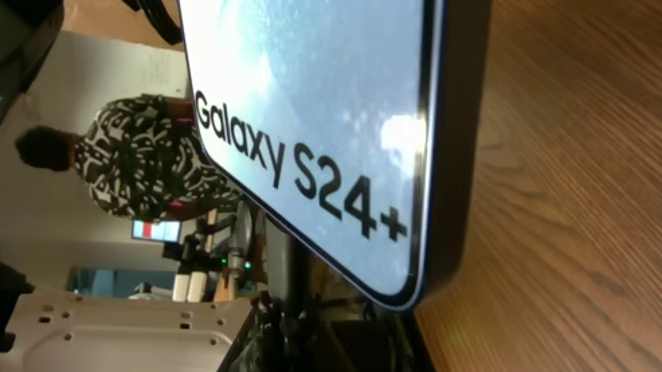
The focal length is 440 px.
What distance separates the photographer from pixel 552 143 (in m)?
0.319

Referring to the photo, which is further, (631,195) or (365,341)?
(365,341)

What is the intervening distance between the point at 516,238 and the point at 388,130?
0.323 m

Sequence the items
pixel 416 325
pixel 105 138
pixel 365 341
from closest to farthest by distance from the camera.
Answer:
pixel 365 341, pixel 416 325, pixel 105 138

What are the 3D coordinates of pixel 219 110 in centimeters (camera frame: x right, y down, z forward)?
(-2.4, -1.6, 9.0)

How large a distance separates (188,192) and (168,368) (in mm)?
1553

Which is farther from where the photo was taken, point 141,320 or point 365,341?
point 365,341

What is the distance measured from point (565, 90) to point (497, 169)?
0.083 metres

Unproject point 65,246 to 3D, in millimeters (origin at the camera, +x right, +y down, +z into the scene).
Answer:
(-2189, 499, 3435)

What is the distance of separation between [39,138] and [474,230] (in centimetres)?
196.1

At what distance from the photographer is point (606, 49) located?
286 millimetres

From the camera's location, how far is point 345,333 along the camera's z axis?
1.419ft

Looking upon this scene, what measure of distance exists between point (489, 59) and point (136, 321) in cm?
37.3

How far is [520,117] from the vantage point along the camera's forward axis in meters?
0.350

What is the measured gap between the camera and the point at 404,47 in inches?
1.95

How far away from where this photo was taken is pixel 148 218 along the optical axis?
180.0cm

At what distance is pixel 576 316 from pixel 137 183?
68.13 inches

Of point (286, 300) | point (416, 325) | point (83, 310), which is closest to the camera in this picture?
point (286, 300)

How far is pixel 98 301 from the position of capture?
0.351 meters

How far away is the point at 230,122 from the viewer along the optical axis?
8.7cm

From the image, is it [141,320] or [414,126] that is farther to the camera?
[141,320]

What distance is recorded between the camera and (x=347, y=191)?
0.208ft

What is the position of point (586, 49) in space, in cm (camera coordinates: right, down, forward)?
(17.0, -9.2, 29.9)
